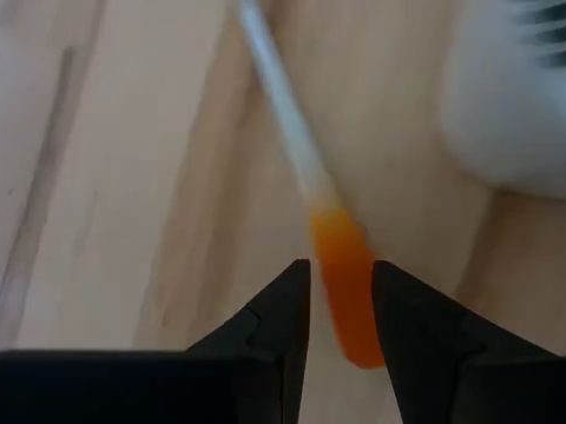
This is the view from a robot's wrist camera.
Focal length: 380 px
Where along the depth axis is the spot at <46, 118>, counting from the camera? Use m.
~0.14 metres

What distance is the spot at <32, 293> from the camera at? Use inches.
~6 inches

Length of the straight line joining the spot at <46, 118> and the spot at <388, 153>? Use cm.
~12 centimetres

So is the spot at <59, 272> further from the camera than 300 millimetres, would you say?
no

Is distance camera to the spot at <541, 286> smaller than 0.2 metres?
yes

